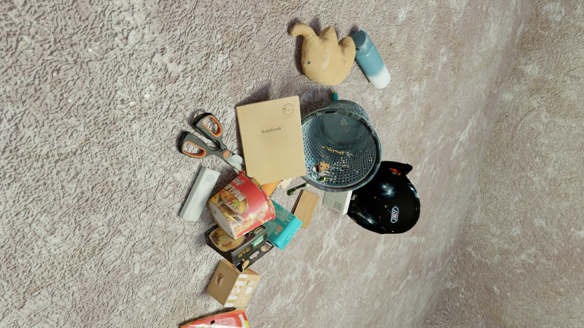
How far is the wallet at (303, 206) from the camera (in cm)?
128.6
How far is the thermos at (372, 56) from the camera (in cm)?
121.6
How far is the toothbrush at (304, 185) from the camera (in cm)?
126.1
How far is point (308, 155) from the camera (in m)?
1.189
